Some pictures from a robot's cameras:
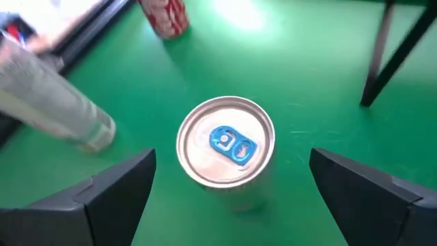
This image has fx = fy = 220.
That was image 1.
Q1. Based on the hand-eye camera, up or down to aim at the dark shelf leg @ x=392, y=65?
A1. up

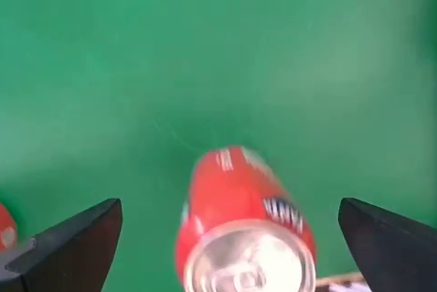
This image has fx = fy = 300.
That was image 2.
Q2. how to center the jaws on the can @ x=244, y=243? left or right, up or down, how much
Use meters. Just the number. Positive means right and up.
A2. [+0.003, -0.015]

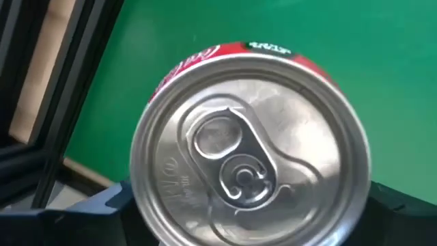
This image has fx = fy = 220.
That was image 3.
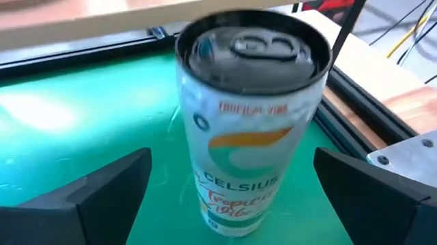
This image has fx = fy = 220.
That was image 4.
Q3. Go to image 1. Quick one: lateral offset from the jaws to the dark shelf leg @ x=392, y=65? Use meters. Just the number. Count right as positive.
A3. +0.141

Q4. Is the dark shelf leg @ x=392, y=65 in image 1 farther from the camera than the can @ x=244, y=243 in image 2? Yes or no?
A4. yes

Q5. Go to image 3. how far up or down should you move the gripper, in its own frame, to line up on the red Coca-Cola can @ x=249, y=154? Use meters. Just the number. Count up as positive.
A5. +0.027

